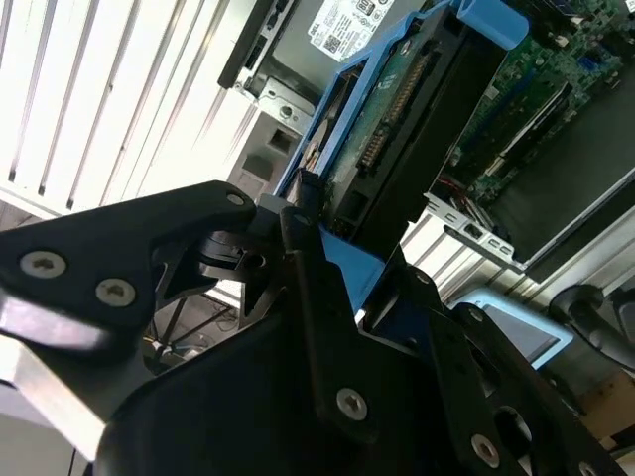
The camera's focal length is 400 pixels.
- Are the camera and point [371, 308] separated by more than 7 cm? Return a boolean.
= True
- Range to point [96, 396]? [cm] Number only.
= 6
- Depth estimate for point [122, 188], please. [cm] Number only.
= 54
